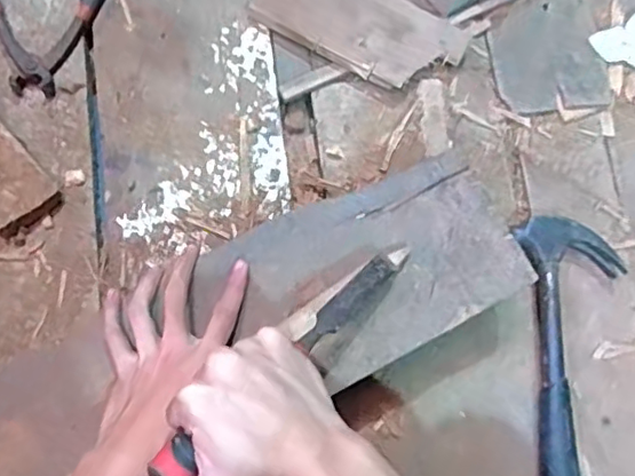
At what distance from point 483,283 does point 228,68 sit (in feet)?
1.078

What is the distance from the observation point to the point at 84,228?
22.79 inches

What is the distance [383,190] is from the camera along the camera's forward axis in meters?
0.526

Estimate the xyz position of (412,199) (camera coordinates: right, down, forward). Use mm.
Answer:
(74, -28, 525)

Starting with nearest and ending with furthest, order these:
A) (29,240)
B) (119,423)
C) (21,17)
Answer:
1. (119,423)
2. (29,240)
3. (21,17)

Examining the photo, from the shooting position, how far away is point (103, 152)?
0.607 meters

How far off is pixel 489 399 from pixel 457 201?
0.607 ft

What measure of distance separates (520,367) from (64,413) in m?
0.398

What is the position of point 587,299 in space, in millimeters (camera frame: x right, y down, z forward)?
(249, 60, 611)

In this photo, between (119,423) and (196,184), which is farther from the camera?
(196,184)

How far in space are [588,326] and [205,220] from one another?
36.8 centimetres

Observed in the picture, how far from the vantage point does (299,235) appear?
0.511m

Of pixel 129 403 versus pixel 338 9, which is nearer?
pixel 129 403

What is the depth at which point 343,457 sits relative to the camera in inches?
13.24

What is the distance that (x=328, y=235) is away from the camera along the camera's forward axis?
1.682ft

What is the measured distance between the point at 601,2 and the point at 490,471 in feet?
1.606

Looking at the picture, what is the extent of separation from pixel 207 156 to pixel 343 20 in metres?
0.194

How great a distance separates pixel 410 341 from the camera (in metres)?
0.494

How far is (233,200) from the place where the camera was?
60.6 cm

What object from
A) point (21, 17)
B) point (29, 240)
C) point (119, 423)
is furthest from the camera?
point (21, 17)

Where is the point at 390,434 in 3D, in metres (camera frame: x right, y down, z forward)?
(0.064, 0.175, 0.555)

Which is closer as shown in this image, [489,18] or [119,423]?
[119,423]

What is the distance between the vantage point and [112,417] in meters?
0.418
